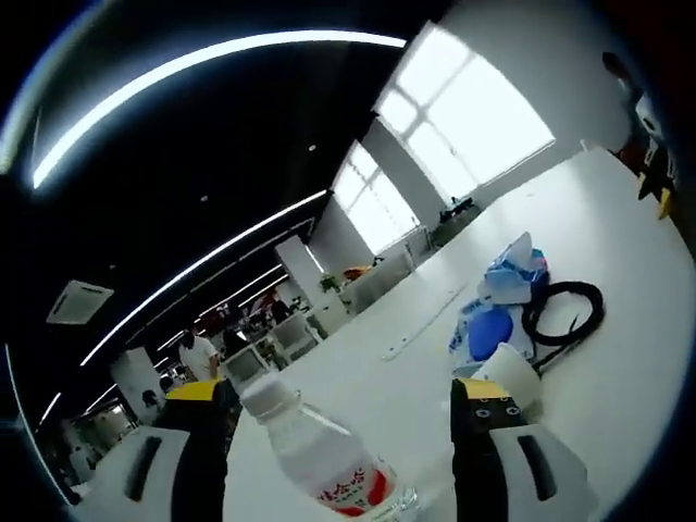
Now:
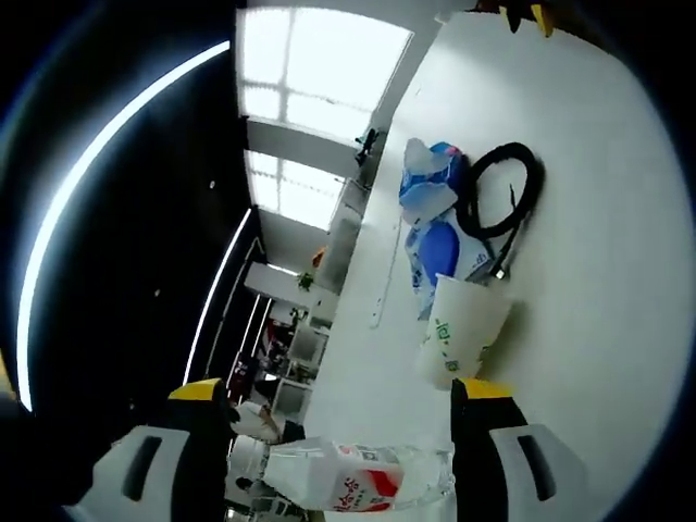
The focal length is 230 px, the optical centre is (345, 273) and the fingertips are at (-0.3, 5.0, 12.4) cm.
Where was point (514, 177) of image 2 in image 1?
[580, 311]
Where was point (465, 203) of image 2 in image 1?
[531, 309]
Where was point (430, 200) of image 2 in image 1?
[509, 288]
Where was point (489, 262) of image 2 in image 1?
[531, 360]
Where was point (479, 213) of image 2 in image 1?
[538, 321]
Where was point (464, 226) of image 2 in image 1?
[524, 324]
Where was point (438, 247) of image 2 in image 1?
[491, 328]
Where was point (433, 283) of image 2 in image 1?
[472, 353]
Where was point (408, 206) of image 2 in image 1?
[490, 281]
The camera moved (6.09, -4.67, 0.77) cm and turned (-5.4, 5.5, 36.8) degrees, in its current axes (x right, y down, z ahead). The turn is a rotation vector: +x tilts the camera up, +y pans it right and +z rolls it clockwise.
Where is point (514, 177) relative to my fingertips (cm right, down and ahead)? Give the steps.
Match in image 1: (580, 311)
Lens distortion: too large to triangulate
Estimated depth ≈ 19.5 cm
Right of the camera ≈ 19.6 cm
Down from the camera ≈ -11.1 cm
Offset = (right, down, depth) - fingertips = (19.6, -11.1, 19.5) - (-0.3, 5.0, 12.4) = (19.9, -16.1, 7.1) cm
Between the fingers? no
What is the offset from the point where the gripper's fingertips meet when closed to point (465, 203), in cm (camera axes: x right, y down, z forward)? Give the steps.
Match in image 1: (531, 309)
Lens distortion: too large to triangulate
Estimated depth ≈ 27.0 cm
Right of the camera ≈ 16.2 cm
Down from the camera ≈ -9.5 cm
Offset = (right, down, depth) - fingertips = (16.2, -9.5, 27.0) - (-0.3, 5.0, 12.4) = (16.5, -14.5, 14.6) cm
Between the fingers? no
